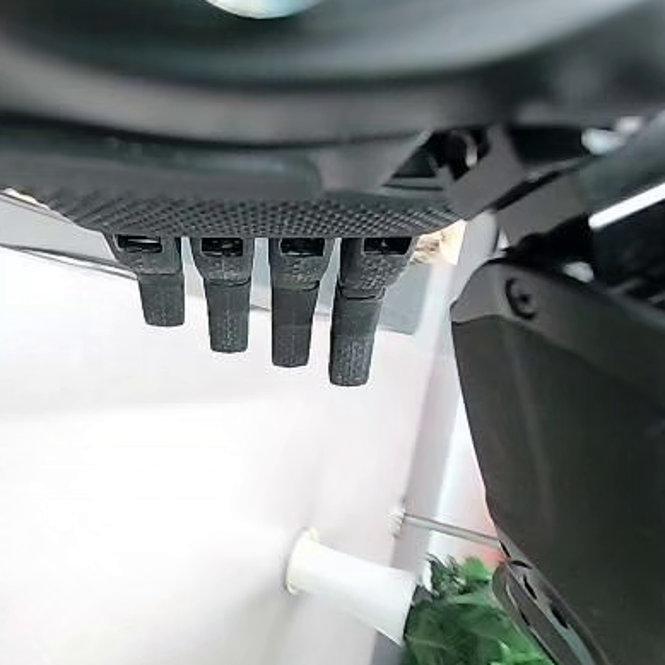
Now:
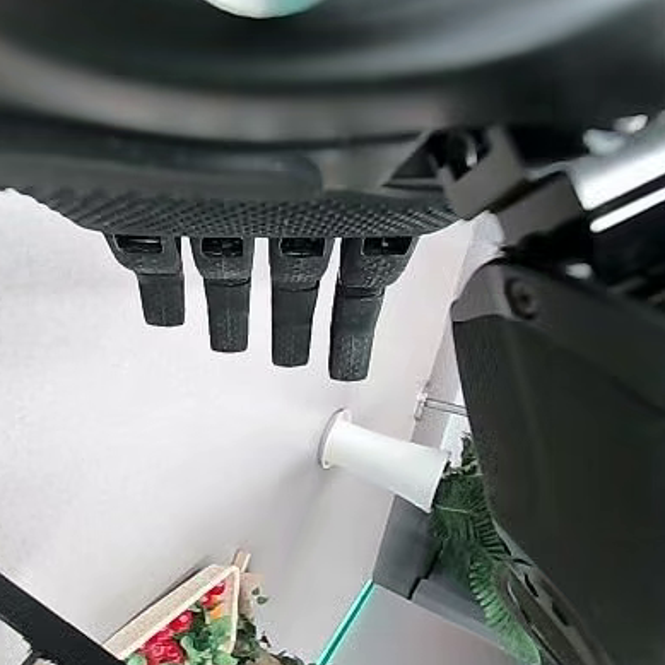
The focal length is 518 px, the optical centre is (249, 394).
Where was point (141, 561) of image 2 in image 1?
out of view
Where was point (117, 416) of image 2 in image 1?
[48, 545]
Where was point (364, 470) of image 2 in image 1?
[332, 598]
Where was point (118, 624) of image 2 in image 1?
out of view
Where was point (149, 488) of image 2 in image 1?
[84, 621]
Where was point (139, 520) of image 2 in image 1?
[71, 658]
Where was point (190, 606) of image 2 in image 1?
out of view
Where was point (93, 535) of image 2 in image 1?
out of view
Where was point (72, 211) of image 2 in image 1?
on the gripper
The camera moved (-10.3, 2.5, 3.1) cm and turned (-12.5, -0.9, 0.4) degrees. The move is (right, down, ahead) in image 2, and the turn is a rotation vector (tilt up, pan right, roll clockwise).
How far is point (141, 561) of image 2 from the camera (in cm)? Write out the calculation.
In image 1: out of view, so can't triangulate
Depth ~ 115.4 cm
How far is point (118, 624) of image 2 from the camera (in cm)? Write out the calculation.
In image 1: out of view, so can't triangulate
Depth ~ 115.5 cm
